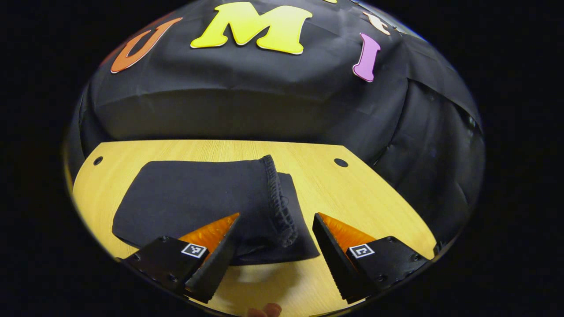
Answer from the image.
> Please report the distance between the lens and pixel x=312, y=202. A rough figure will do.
about 27 cm
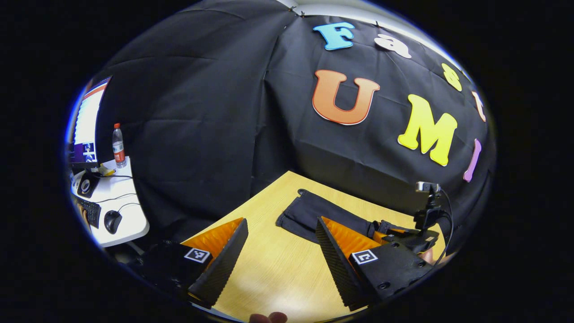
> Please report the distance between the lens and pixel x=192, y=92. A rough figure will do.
about 44 cm
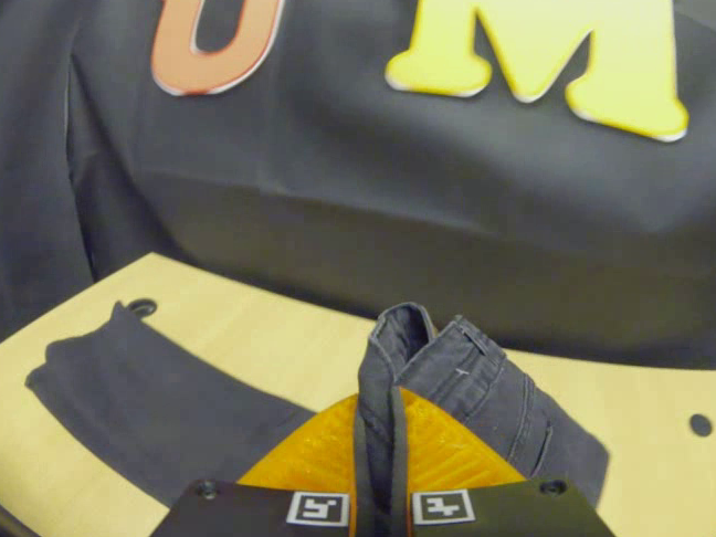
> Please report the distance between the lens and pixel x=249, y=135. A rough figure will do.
about 41 cm
